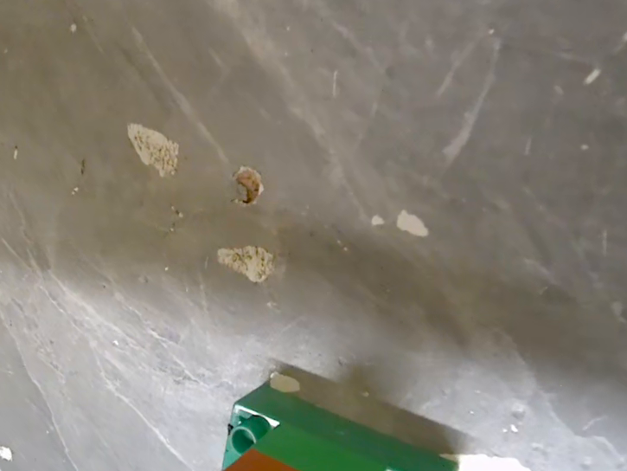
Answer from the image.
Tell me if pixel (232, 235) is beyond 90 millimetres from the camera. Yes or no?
Yes
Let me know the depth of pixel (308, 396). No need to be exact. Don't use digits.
One hundred eighty millimetres
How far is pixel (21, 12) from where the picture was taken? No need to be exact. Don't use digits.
Two hundred twelve millimetres
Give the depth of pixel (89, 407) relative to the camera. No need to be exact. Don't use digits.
Two hundred twelve millimetres
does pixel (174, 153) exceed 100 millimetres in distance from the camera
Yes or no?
Yes
